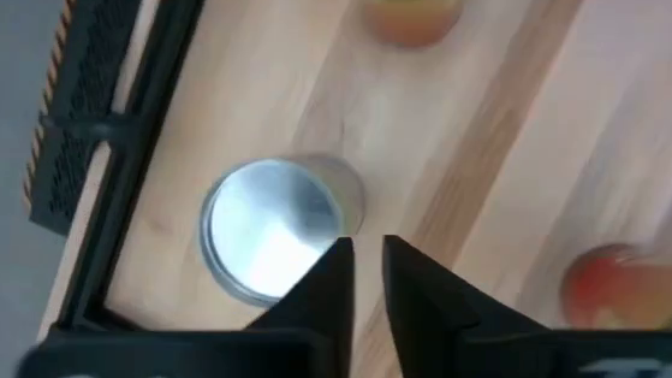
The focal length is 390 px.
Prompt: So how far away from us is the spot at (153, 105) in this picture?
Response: 10.8 in

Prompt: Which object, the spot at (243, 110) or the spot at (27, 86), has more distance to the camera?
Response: the spot at (27, 86)

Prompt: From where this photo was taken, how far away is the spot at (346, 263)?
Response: 3.4 in

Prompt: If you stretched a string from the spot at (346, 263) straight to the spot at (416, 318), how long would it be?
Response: 0.8 in

